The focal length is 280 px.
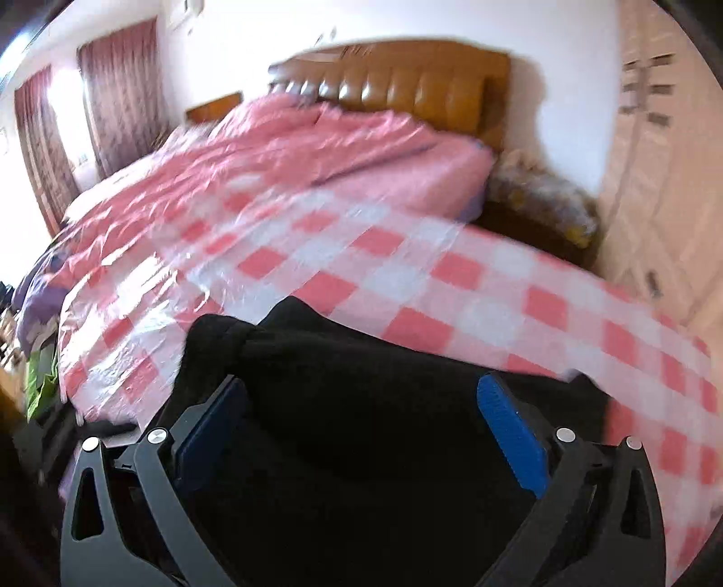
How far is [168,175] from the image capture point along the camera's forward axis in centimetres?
84.3

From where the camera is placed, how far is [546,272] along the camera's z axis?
304mm

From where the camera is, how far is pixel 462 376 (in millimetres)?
161

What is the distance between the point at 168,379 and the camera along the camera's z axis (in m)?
0.233

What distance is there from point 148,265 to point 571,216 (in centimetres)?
145.1

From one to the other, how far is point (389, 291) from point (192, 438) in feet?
0.825

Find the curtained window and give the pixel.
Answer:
(68, 114)

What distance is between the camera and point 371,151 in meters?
0.887

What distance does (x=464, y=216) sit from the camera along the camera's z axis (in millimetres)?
959

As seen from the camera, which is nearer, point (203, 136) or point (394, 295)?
point (394, 295)

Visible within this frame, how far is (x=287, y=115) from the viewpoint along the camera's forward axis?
3.695 ft

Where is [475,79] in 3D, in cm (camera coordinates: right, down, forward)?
(55.3, -110.2, 97.9)

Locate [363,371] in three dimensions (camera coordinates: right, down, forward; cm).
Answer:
(0.0, 4.1, 15.7)

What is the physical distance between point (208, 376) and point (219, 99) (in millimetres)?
3325

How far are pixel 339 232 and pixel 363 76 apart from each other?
1522 millimetres

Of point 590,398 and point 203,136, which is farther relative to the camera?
point 203,136

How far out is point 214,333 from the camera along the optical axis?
0.546 ft

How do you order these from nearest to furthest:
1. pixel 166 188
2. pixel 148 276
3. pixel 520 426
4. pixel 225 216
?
pixel 520 426
pixel 148 276
pixel 225 216
pixel 166 188
